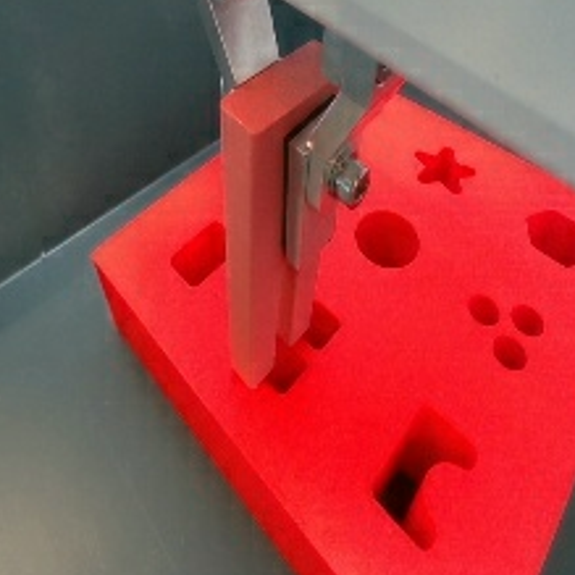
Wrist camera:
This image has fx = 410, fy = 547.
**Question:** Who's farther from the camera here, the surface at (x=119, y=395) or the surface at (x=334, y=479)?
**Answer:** the surface at (x=119, y=395)

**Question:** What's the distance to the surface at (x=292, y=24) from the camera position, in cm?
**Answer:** ~39.0 cm

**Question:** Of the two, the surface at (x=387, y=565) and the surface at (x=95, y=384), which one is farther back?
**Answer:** the surface at (x=95, y=384)

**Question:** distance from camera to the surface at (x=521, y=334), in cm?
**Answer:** ~19.9 cm

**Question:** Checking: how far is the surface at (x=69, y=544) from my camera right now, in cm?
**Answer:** ~19.1 cm

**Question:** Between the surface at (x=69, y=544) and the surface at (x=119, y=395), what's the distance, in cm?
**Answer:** ~6.4 cm

